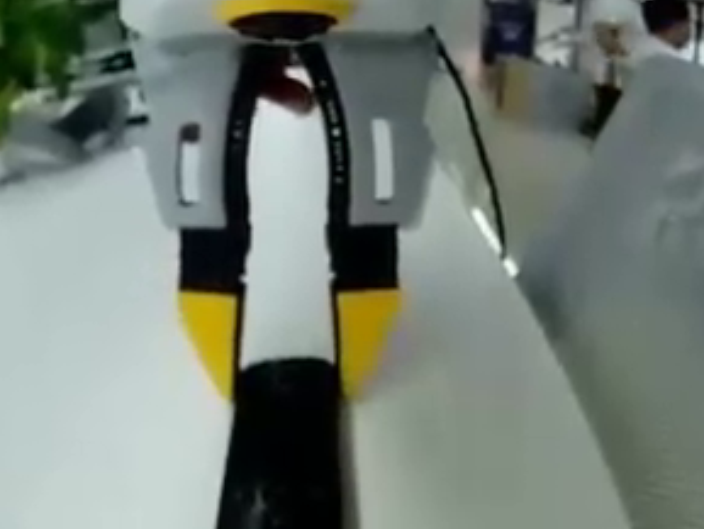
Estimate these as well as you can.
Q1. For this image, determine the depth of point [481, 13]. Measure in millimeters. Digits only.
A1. 3968

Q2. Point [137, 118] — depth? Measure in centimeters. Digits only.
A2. 80.9

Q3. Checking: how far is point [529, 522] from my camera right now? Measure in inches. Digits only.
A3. 5.7

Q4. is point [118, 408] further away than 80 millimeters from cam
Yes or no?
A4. Yes

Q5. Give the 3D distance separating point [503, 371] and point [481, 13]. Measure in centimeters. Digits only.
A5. 449.2

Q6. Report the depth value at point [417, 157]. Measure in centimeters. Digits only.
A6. 16.2

